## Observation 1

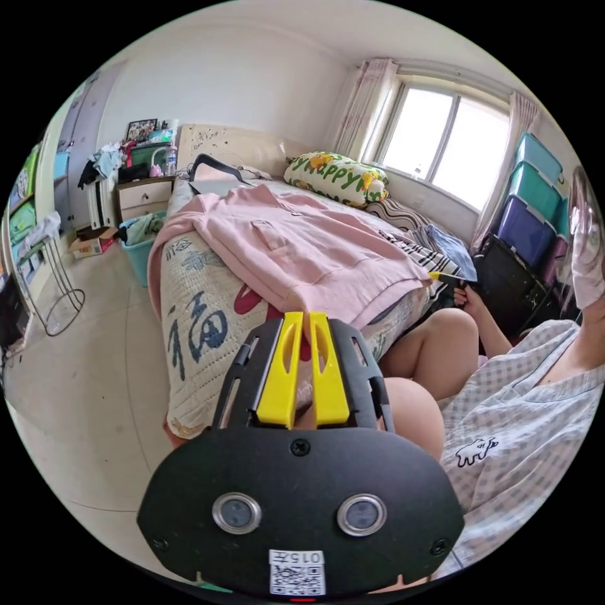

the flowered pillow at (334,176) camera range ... 147.0 cm
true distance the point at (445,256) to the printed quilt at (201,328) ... 106.6 cm
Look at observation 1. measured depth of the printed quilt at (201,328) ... 19.0 cm
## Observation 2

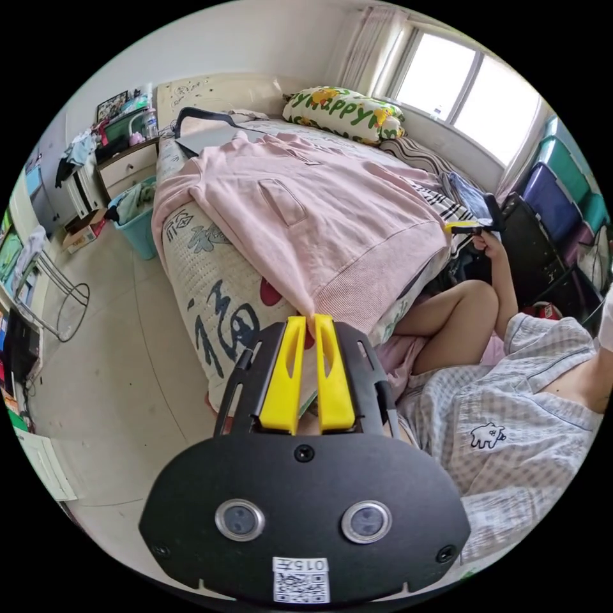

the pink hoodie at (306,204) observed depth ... 26.8 cm
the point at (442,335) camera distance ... 50.1 cm
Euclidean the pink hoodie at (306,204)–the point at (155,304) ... 94.1 cm
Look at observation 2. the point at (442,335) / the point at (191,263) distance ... 69.4 cm
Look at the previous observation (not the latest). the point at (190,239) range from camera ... 34.3 cm
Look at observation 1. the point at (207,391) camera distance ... 15.4 cm
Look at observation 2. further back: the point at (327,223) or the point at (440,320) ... the point at (440,320)
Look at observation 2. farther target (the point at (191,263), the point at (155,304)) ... the point at (155,304)
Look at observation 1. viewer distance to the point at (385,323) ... 34.7 cm
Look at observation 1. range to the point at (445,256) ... 73.8 cm
